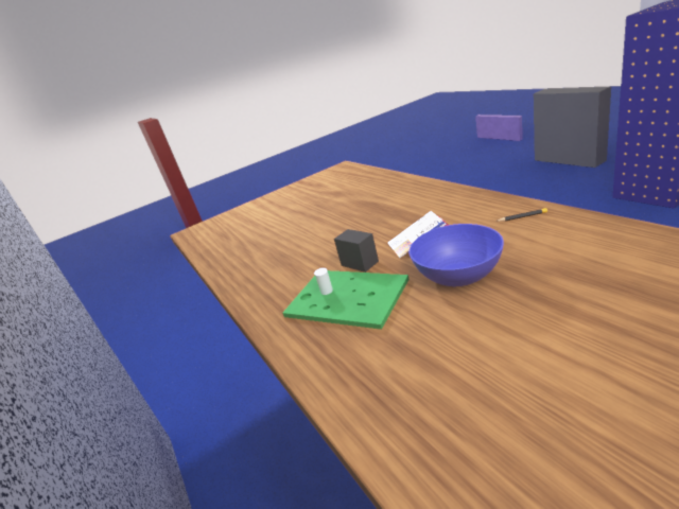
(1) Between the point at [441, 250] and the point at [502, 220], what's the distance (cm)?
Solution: Approx. 18.9 cm.
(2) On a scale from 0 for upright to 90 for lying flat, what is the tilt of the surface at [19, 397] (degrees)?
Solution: Approx. 0 degrees.
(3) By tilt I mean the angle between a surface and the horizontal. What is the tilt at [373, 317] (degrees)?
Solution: Approx. 1 degree.
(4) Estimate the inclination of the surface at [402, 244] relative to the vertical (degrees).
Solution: Approx. 69 degrees.
